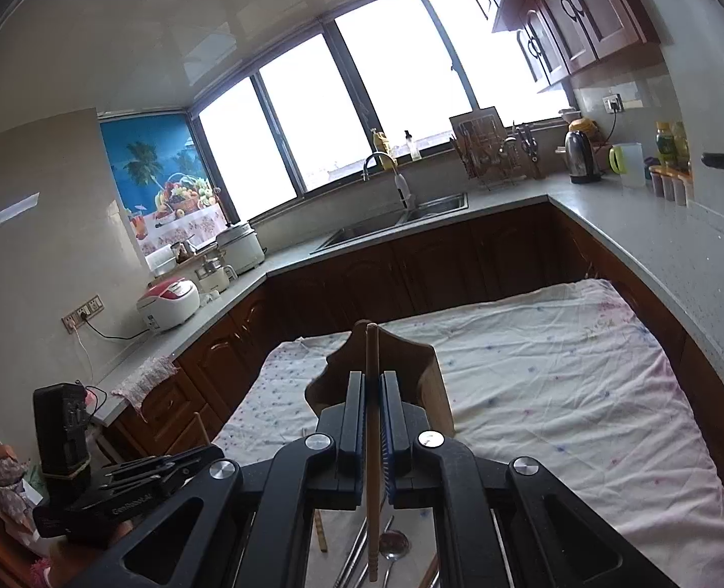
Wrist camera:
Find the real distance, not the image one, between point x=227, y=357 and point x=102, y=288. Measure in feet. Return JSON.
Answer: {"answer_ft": 2.7}
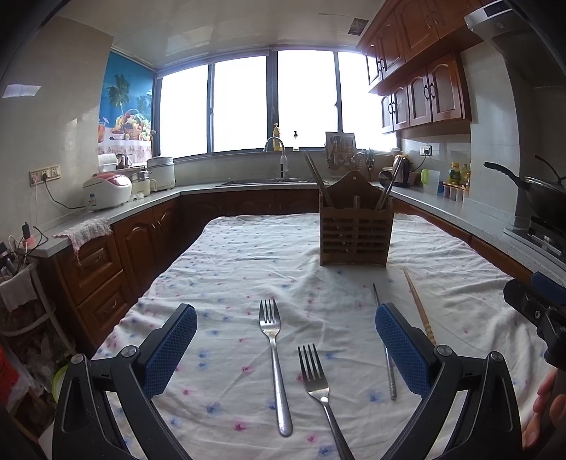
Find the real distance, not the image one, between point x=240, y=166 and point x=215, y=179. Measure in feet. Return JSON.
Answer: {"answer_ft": 0.9}
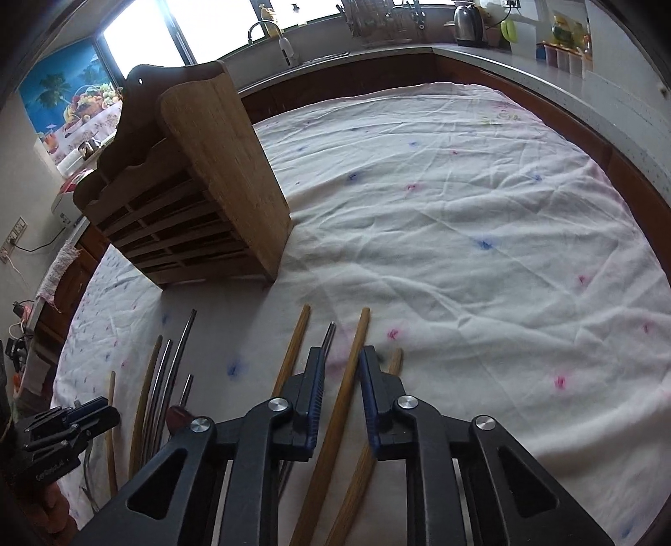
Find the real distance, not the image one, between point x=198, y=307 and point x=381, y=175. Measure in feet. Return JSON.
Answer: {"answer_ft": 0.6}
